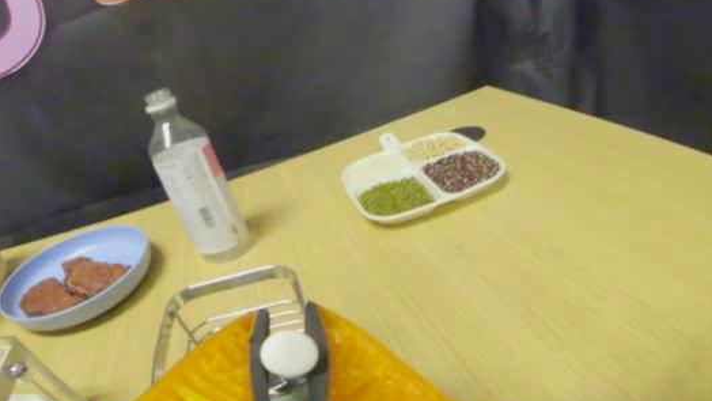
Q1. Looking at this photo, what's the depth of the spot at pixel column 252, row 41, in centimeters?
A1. 59.7 cm

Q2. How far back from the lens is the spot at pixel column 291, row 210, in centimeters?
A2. 47.5 cm

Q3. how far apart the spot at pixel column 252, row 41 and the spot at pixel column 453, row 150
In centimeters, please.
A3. 34.9 cm

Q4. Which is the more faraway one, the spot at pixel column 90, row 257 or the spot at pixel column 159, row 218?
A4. the spot at pixel column 159, row 218

